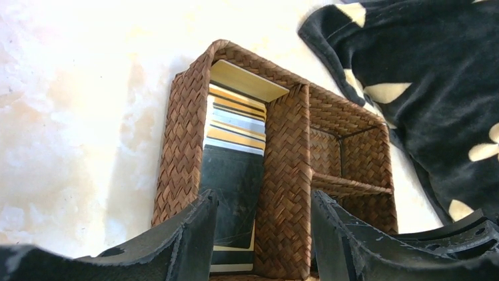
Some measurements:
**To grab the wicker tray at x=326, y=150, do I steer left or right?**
right

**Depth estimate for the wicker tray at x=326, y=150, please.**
40 centimeters

